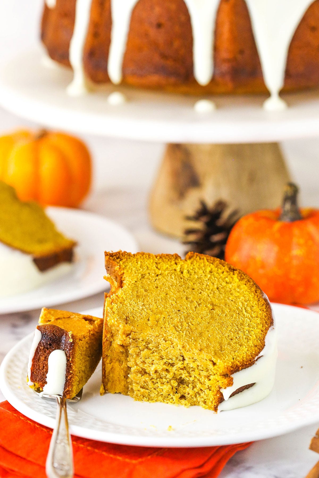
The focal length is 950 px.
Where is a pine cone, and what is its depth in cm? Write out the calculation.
Location: (210, 229)
Endpoints: (196, 252), (226, 203)
Apparent span = sqrt((226 - 196)^2 + (252 - 203)^2) = 57 px
True span ≈ 4.2 cm
Distance from the camera = focal length * true span / apparent span = 950 * 4.2 / 57 = 70.0 cm
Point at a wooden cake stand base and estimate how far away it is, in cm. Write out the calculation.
Location: (215, 181)
Endpoints: (150, 196), (285, 165)
Apparent span = sqrt((285 - 150)^2 + (196 - 165)^2) = 139 px
True span ≈ 10.8 cm
Distance from the camera = focal length * true span / apparent span = 950 * 10.8 / 139 = 73.8 cm
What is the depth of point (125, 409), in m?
0.499
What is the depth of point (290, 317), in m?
0.570
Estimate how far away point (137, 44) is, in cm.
64.2
